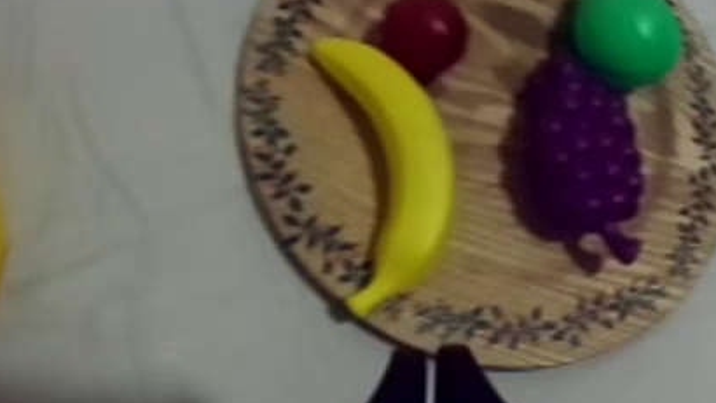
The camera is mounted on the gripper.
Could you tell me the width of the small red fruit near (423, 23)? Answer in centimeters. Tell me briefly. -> About 4.8 cm across.
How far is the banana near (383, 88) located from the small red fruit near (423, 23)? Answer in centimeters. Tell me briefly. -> Around 4.4 cm.
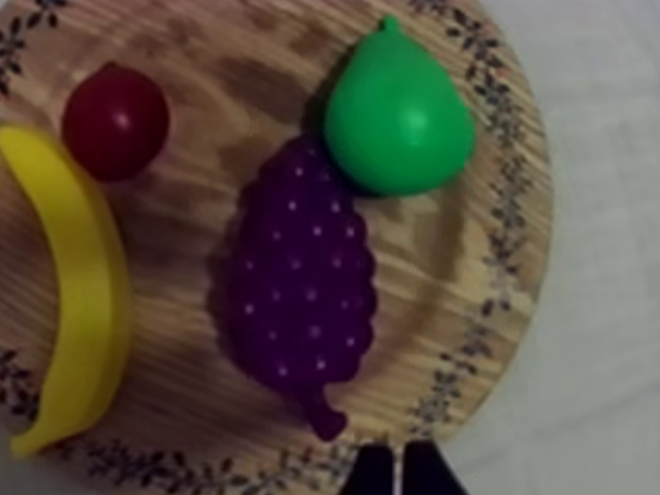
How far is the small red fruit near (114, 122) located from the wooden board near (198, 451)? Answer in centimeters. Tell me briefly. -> Around 16.1 cm.
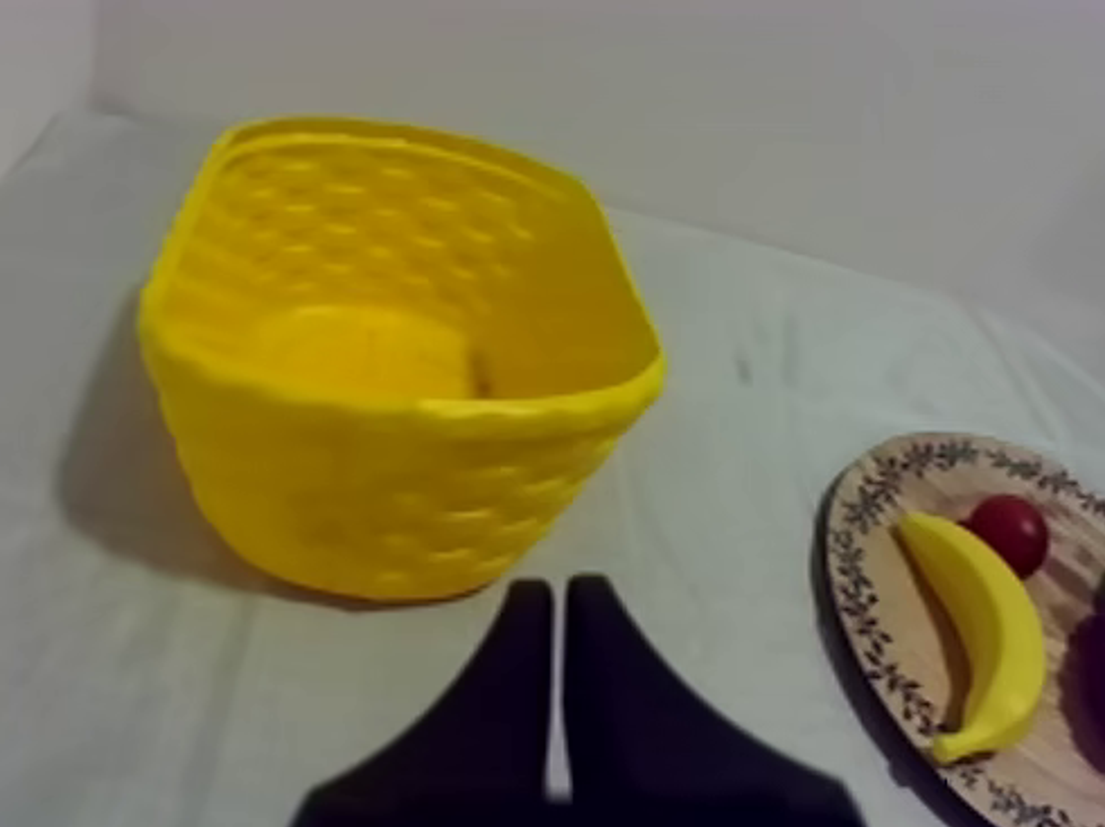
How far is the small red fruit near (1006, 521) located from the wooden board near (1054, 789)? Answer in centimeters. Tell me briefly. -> Around 14.8 cm.
